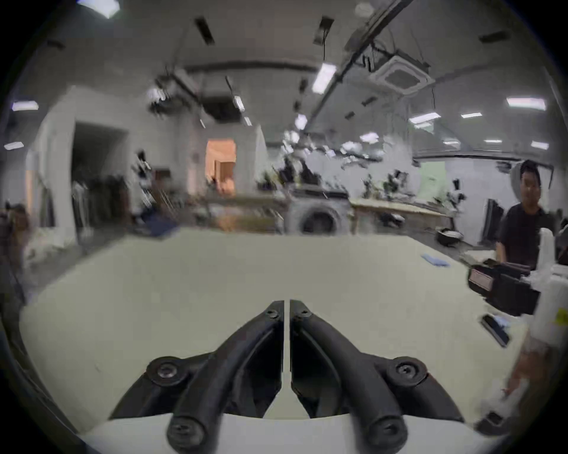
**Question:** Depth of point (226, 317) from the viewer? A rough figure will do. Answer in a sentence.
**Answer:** The distance from the camera to point (226, 317) is 36 cm.

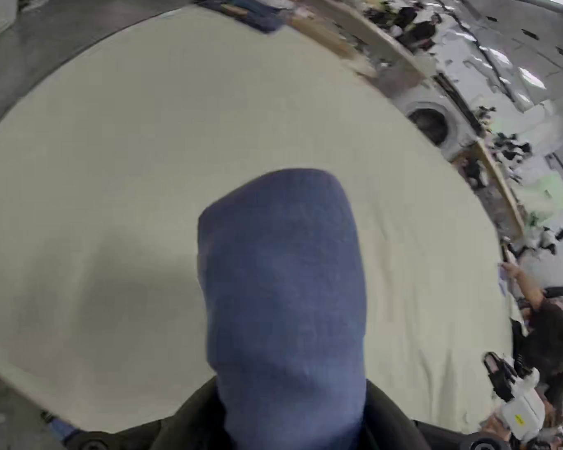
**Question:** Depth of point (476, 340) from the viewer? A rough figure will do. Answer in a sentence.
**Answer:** The distance from the camera to point (476, 340) is 49 cm.

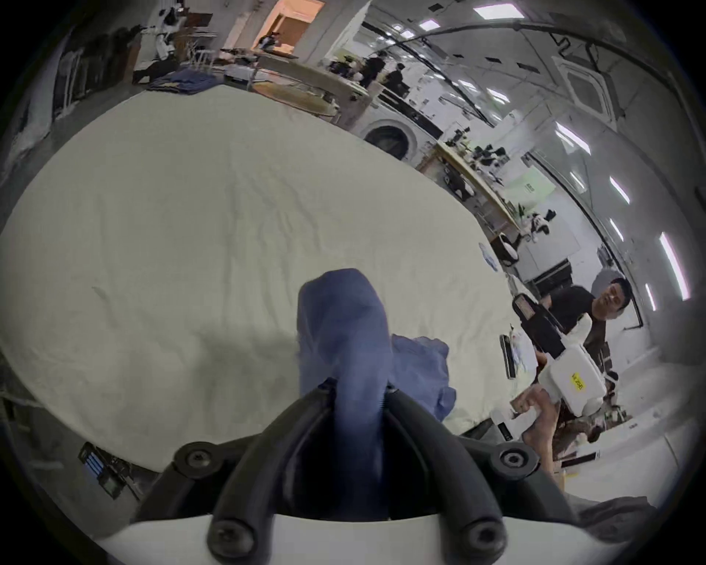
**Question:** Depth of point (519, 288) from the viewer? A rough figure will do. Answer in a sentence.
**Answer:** The distance from the camera to point (519, 288) is 164 cm.

